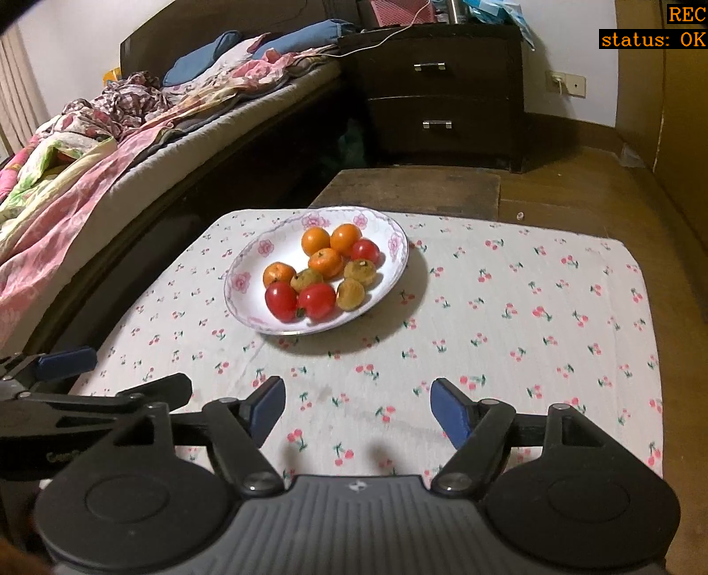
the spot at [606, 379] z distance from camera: 0.194m
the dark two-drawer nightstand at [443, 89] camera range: 0.808m
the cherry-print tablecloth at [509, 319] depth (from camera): 0.255m
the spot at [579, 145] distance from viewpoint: 1.023m
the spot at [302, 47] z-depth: 0.833m
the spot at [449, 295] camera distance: 0.289m
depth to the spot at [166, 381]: 0.154m
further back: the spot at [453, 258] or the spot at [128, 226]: the spot at [128, 226]
